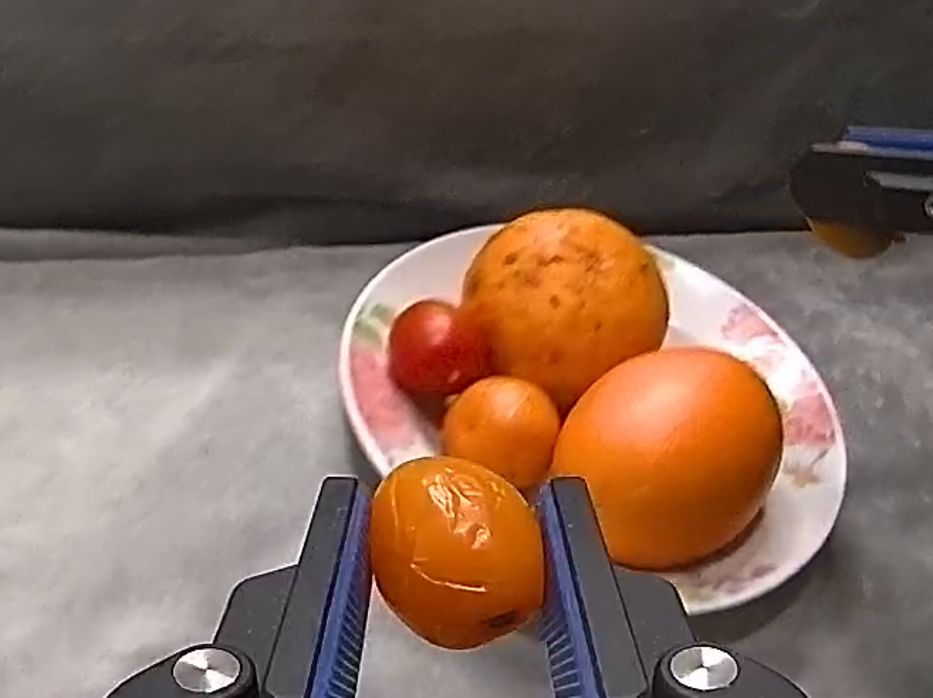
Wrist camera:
[request] If the flowered white plate at 814,437 were pushed sideways toward the image's middle, would it go left or right?
[reply] left
[request] Which side of the frame should the arm head for if it wants to touch the flowered white plate at 814,437: right or left?
[reply] right
[request] If a printer prints this photo starting from its bottom edge, which of the red tomato at 438,345 or the small orange mandarin at 455,551 gets printed first?
[reply] the small orange mandarin
